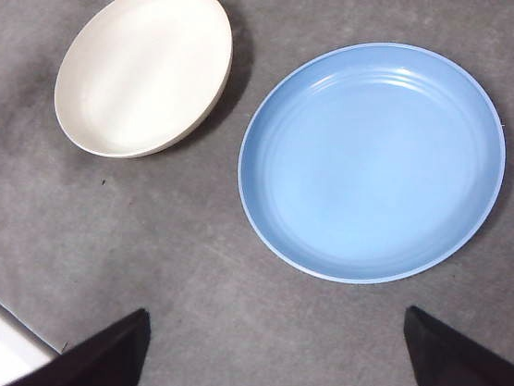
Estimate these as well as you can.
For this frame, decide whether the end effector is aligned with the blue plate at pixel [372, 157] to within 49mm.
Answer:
No
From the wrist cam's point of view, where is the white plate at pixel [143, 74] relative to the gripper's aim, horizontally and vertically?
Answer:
Left 139mm; up 56mm
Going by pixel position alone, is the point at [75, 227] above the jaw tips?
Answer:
Yes
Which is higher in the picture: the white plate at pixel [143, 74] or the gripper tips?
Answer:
The white plate at pixel [143, 74]
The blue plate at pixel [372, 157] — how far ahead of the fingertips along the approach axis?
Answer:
Approx. 231mm
